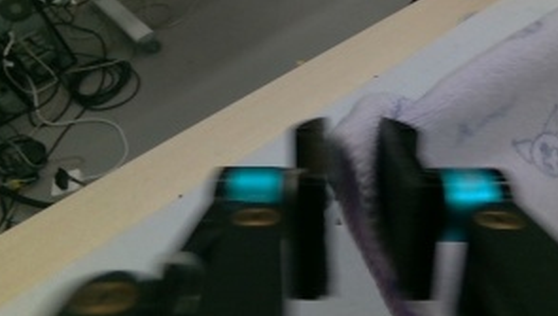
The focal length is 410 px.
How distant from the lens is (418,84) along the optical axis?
13.99 inches

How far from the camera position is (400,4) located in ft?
4.754

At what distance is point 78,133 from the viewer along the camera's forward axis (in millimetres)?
1292

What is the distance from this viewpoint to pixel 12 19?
1.281 m

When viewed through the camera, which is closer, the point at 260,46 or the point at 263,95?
the point at 263,95

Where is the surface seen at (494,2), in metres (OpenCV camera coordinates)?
(0.229, -0.165, 0.409)

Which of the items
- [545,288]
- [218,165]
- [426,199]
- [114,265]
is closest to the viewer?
[545,288]

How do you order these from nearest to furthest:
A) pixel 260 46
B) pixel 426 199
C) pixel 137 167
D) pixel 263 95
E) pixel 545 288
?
pixel 545 288, pixel 426 199, pixel 137 167, pixel 263 95, pixel 260 46

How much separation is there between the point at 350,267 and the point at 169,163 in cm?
18.0

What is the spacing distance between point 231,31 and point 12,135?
2.527 ft

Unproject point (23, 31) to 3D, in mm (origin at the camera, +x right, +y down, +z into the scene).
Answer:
(-791, -396, 1317)

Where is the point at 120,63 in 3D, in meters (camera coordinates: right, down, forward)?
(-0.545, -0.328, 1.446)

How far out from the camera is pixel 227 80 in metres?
1.336

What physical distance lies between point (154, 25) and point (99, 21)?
0.237 metres

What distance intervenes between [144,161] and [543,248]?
1.136 feet

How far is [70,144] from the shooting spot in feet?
4.164

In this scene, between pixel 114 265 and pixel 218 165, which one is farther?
pixel 218 165

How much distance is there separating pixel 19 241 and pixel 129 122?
99.3 centimetres

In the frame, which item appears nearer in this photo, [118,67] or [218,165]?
[218,165]

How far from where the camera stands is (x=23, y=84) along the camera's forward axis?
4.488ft

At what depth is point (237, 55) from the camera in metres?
1.400

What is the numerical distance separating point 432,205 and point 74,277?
285 mm

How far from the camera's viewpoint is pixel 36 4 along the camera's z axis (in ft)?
4.280
